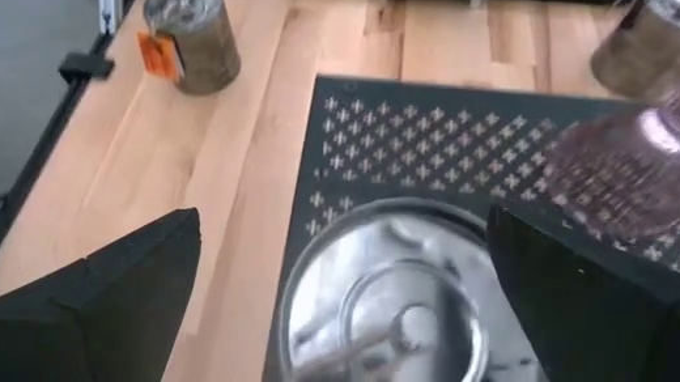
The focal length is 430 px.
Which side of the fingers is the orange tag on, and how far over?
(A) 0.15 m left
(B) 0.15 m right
(A)

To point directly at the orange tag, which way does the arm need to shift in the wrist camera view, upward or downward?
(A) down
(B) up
(B)

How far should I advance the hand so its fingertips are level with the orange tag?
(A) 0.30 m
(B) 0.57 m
(A)

